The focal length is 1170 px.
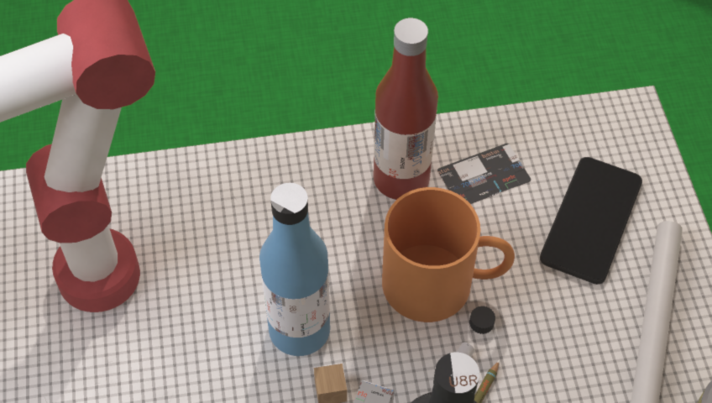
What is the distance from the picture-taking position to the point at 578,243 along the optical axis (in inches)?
46.61

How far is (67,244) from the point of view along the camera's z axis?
1073 millimetres

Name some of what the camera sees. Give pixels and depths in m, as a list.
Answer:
- cube (330, 384): 1.079 m
- phone (591, 220): 1.199 m

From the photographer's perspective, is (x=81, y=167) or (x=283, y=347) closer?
(x=81, y=167)

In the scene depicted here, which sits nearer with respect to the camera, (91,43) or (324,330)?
(91,43)

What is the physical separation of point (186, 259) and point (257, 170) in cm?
12.9

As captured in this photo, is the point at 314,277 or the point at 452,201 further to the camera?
the point at 452,201

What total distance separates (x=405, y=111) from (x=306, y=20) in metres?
1.325

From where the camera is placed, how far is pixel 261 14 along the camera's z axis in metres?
2.394

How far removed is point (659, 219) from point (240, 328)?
1.459 feet

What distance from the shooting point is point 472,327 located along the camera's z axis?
113.7cm

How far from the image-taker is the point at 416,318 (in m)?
1.140

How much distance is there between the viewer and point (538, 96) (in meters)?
2.280

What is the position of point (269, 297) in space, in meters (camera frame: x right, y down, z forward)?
(-0.077, 0.086, 1.045)

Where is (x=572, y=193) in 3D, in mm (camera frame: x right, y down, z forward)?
(225, -8, 1217)

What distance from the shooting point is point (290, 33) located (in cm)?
236.7

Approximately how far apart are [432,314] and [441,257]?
0.240ft

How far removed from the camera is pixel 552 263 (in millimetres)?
1172
